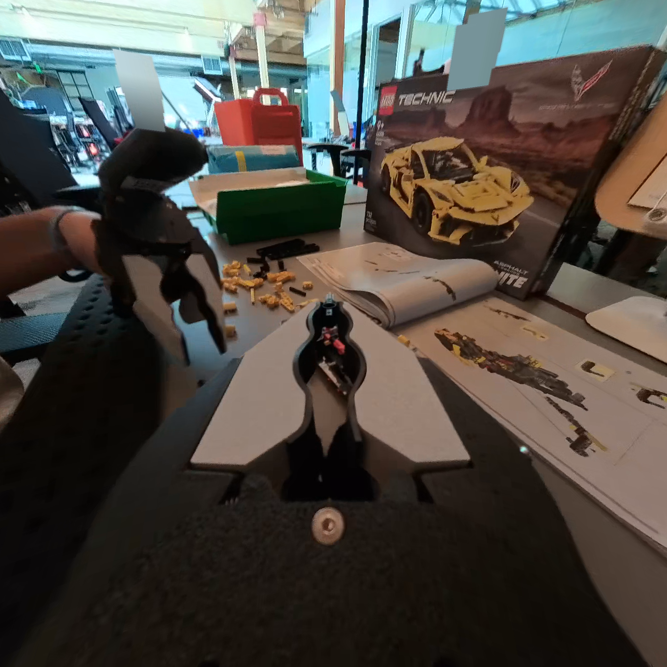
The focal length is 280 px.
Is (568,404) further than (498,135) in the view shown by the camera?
No

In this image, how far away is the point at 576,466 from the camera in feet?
0.673

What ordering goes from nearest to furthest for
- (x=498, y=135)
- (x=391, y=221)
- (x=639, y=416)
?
1. (x=639, y=416)
2. (x=498, y=135)
3. (x=391, y=221)

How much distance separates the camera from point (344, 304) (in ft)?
0.422

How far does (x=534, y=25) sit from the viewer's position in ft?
10.979

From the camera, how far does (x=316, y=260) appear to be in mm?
508

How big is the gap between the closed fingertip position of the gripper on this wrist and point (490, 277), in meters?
0.329

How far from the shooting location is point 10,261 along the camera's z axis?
0.934ft

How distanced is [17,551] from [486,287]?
484 mm

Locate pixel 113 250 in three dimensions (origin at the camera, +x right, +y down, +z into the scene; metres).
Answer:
(-0.179, -0.067, 0.228)

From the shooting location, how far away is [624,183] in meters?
0.304

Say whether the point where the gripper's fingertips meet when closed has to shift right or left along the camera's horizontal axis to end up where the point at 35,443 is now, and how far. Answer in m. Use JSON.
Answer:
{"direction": "left", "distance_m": 0.204}

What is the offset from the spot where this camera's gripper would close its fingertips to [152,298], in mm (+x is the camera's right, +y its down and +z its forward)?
(-151, -14, 82)

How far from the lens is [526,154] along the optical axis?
0.350m

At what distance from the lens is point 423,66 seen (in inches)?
179.25

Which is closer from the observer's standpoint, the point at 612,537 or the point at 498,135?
the point at 612,537

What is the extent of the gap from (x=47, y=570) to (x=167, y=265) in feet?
0.746

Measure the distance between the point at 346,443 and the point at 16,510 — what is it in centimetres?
20.1

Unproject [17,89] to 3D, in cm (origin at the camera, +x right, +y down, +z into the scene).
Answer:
(-461.0, -356.5, 408.8)

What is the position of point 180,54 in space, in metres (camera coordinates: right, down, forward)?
(-2.558, -4.666, 4.678)

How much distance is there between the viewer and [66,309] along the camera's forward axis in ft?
5.282

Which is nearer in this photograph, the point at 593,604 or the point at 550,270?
the point at 593,604

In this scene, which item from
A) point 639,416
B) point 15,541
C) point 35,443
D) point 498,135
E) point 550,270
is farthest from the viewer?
point 550,270

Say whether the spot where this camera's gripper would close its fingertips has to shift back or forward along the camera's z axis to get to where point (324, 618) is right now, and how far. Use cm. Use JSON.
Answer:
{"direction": "back", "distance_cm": 11.2}

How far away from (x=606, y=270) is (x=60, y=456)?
1.814 metres

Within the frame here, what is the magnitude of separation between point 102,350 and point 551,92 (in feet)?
1.809

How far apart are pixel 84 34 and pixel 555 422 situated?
707.1 cm
